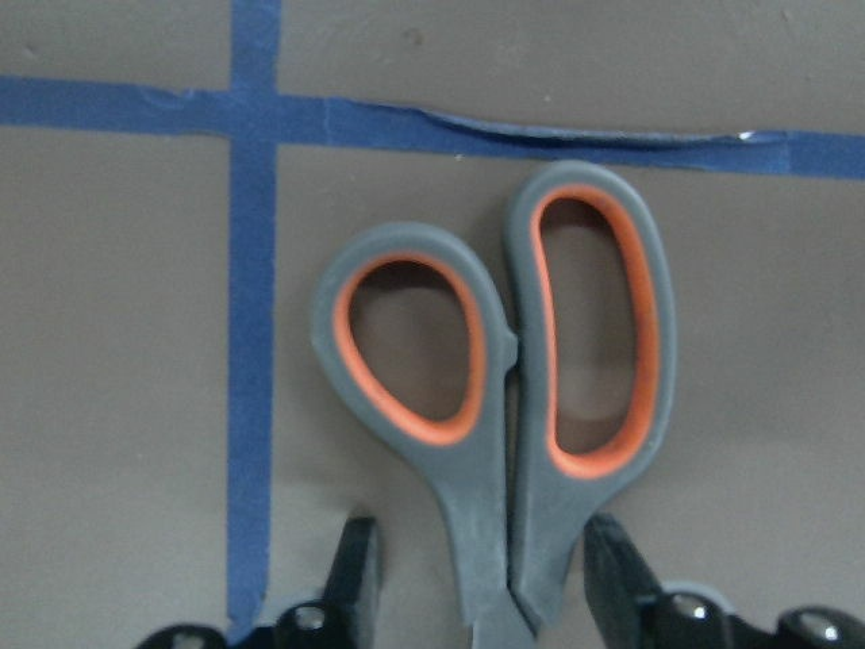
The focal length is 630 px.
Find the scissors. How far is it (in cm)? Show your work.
Pixel: (511, 555)
Edges: (408, 460), (673, 317)
Size in the image = sqrt((673 - 408)^2 + (460 - 317)^2) = 301 px
Actual size: about 6.9 cm
Distance from the camera = focal length * actual size / size in the image = 630 * 6.9 / 301 = 14.4 cm
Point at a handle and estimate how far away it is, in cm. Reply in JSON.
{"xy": [562, 486], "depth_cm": 14.3}
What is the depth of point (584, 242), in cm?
14.3
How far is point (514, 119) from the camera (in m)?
0.138
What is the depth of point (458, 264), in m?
0.137
